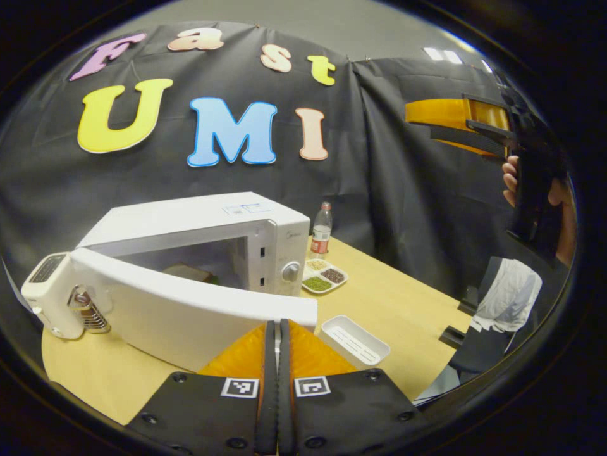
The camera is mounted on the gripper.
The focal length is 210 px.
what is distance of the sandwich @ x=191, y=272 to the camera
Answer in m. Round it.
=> ~0.44 meters
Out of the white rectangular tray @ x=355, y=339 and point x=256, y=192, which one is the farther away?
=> point x=256, y=192
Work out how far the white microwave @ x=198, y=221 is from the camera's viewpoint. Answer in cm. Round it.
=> ~32 centimeters
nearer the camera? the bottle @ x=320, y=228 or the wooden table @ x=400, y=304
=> the wooden table
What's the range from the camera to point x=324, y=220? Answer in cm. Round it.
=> ~70 centimeters
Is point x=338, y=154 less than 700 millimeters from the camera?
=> no
